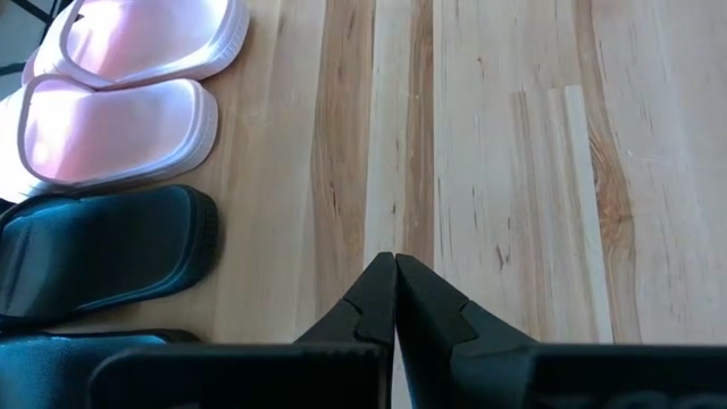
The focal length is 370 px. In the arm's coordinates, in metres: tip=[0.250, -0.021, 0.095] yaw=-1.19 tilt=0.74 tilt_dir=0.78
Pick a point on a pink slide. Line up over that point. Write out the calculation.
Pink slide: pixel (119, 43)
Going straight down, the gripper lands at: (449, 299)
Offset right in the image ≈ -0.278 m
Offset up in the image ≈ 0.233 m
Image right, in the arm's axes = (cos(yaw), sin(yaw)) = (cos(-1.19), sin(-1.19)) = (0.372, -0.928)
Image up, in the arm's axes = (-sin(yaw), cos(yaw)) = (0.928, 0.372)
Move = offset right × image right + offset up × image up = -0.278 × (0.372, -0.928) + 0.233 × (0.928, 0.372) = (0.113, 0.345) m
New position = tip + move = (0.250, -0.021) + (0.113, 0.345) = (0.363, 0.324) m
Length of the move = √(0.113² + 0.345²) = 0.363 m
Lined up already (within 0.02 m)? 0.363 ≥ 0.02, so no
